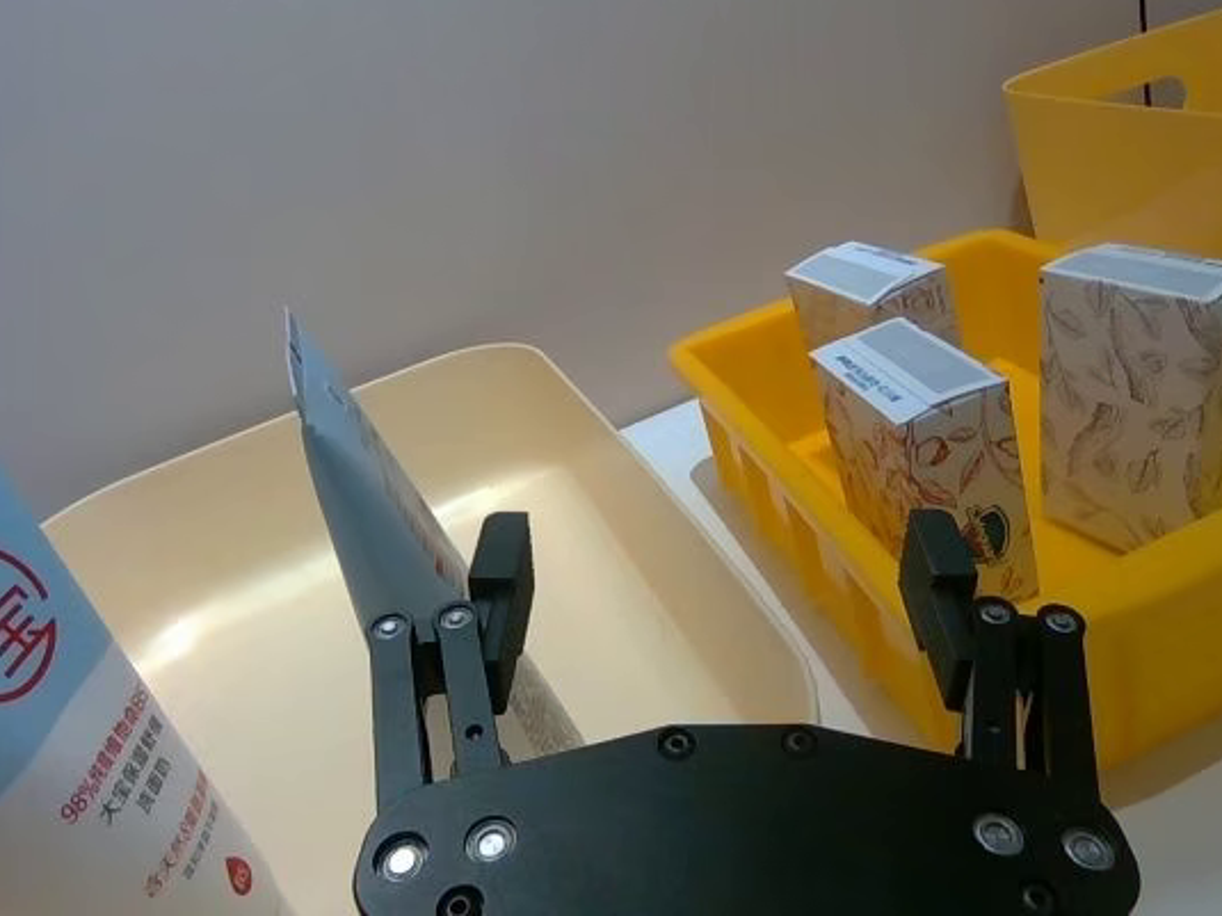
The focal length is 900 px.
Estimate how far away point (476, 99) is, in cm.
43.4
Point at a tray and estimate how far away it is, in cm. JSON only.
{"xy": [204, 560], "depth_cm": 43.1}
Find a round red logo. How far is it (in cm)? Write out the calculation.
Position in the image: (7, 629)
Endpoints: (7, 553), (7, 700)
Size in pixels = 700 - 553 = 147 px
Actual size ≈ 3.4 cm
Distance = focal length × actual size / size in pixels = 900 × 3.4 / 147 = 20.8 cm
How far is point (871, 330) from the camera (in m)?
0.297
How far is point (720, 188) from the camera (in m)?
0.496
